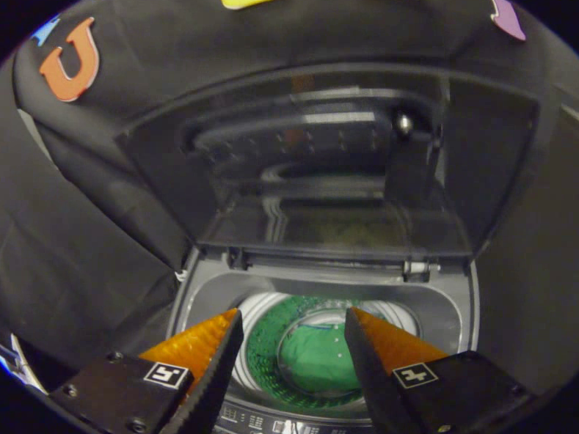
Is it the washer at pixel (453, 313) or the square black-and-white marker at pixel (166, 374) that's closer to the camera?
The square black-and-white marker.
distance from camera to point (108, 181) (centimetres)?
Around 68.6 cm.
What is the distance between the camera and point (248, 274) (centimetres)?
Around 29.0 cm.
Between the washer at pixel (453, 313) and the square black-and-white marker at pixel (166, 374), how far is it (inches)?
Around 11.4 in.
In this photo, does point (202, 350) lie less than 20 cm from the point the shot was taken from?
Yep.
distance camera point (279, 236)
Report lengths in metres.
Around 0.256 m.
